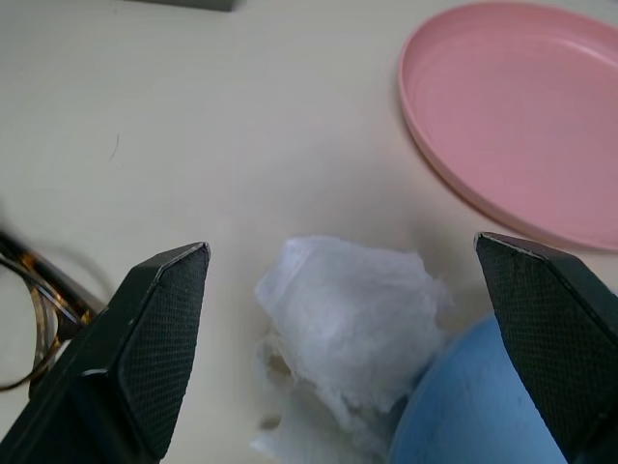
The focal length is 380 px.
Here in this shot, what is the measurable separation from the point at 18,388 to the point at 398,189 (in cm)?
19.0

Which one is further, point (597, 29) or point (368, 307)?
point (597, 29)

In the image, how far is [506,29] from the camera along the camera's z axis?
10.77 inches

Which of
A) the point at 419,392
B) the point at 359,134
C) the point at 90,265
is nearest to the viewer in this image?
the point at 419,392

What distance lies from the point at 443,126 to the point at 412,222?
0.073m

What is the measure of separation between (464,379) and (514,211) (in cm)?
10.0

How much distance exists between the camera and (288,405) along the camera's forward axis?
14.3 cm

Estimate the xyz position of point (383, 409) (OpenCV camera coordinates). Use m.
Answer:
(0.028, 0.063, 0.134)

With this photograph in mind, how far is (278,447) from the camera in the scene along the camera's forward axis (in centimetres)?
13.6

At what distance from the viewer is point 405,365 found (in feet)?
0.443

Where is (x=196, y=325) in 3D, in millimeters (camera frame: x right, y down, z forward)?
(-26, 22, 90)

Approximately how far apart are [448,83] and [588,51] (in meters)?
0.119

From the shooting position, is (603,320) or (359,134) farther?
(359,134)

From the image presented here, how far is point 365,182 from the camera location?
209 mm

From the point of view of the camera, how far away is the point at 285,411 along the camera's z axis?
0.142 metres

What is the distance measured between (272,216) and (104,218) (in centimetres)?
8.0

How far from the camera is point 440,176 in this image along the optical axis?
0.216 metres

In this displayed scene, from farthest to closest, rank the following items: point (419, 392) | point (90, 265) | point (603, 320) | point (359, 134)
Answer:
point (359, 134)
point (90, 265)
point (419, 392)
point (603, 320)

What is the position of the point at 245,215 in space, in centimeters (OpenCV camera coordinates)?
(-2.9, -0.8, 18.9)

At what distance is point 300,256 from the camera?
153mm

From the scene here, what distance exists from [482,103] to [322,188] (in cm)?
12.9

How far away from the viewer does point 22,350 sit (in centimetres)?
14.6

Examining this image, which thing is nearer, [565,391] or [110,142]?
[565,391]
